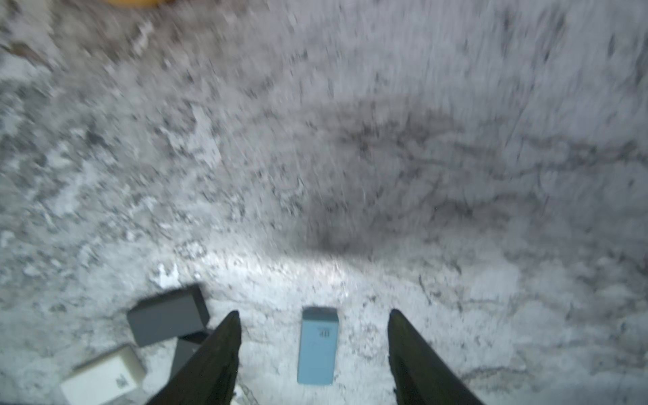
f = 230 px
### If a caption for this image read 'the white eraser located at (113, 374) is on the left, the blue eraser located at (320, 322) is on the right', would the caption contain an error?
no

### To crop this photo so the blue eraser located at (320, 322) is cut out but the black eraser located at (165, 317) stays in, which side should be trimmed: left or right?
right

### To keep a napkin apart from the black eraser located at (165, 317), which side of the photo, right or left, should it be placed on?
right

